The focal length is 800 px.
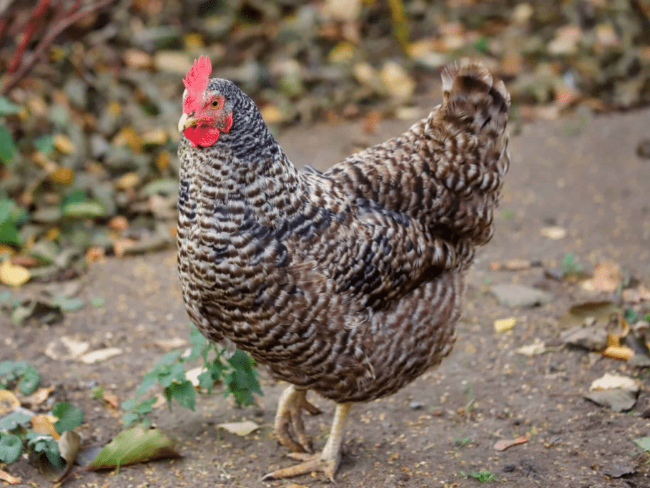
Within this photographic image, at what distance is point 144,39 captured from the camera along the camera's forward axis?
6.93 metres

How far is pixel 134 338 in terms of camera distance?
4202 mm

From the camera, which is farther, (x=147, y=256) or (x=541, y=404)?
(x=147, y=256)

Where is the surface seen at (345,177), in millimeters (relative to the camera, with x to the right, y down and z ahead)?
(81, -271, 3254)

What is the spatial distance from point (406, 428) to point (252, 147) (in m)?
1.47

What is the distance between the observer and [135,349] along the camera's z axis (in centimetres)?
410

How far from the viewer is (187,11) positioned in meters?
7.42

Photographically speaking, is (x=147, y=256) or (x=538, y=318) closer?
(x=538, y=318)

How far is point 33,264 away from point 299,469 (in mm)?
2446

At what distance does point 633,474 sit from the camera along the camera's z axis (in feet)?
10.1

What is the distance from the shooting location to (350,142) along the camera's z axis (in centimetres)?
615

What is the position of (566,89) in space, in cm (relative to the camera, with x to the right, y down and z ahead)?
(198, -127, 661)

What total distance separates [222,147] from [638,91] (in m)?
4.79

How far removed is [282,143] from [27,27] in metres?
1.99

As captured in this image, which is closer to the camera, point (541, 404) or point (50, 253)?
point (541, 404)

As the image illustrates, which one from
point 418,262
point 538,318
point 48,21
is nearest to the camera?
point 418,262

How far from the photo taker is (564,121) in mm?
6303

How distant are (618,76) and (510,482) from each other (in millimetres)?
4538

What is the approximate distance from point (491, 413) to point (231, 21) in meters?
4.93

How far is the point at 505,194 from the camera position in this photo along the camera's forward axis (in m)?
5.50

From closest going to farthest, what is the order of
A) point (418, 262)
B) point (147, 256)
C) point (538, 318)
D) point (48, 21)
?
point (418, 262) < point (538, 318) < point (147, 256) < point (48, 21)

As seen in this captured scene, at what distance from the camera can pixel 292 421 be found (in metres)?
3.41

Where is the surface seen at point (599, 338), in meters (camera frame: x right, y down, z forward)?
(1.30, 0.45, 3.83)
